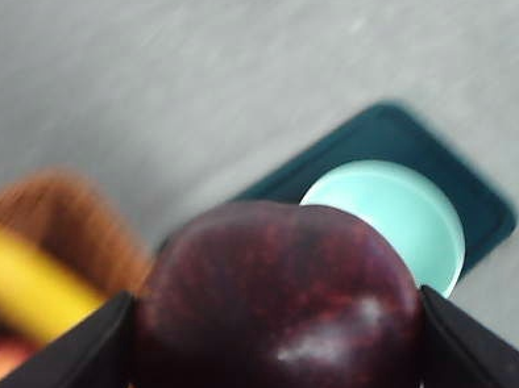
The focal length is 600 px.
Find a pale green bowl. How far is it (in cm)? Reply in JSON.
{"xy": [386, 194], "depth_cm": 46.5}
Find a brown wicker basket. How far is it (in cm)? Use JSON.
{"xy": [52, 207], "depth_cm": 42.8}
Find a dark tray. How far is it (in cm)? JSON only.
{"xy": [382, 132], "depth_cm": 53.7}
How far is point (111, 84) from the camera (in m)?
0.54
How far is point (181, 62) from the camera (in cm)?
56.1
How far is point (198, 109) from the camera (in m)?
0.54
